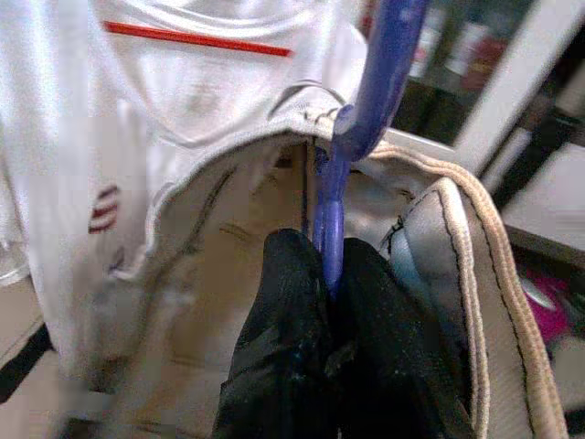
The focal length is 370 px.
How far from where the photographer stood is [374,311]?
0.214ft

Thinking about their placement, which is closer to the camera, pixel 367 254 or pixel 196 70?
pixel 367 254

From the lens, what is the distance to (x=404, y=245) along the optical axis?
10.0 centimetres

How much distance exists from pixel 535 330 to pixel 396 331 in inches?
1.95

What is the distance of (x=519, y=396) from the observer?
0.09 meters

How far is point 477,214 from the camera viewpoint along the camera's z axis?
89 mm

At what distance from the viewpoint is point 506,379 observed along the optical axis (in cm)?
8.6

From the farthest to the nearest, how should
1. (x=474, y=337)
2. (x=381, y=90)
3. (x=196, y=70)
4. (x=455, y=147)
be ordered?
(x=455, y=147) > (x=196, y=70) > (x=474, y=337) > (x=381, y=90)

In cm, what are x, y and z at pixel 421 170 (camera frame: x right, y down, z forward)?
(3.4, -1.2, 9.7)

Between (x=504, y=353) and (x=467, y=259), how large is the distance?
2.4cm

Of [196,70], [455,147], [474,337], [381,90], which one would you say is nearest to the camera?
[381,90]

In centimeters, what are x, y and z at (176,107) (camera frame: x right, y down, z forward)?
(-10.3, -9.4, 32.3)

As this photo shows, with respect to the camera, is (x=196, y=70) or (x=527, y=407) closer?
(x=527, y=407)

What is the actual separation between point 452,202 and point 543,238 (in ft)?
3.19

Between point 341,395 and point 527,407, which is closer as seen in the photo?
point 341,395

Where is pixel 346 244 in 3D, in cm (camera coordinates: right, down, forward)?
(1.2, 0.7, 8.3)

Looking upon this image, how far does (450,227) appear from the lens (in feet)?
0.29

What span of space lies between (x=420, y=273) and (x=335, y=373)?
0.146ft

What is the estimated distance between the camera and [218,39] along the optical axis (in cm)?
30.4

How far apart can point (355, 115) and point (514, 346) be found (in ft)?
0.22

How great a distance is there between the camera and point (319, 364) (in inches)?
2.29

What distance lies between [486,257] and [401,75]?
5.3cm

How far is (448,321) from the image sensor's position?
8.9cm
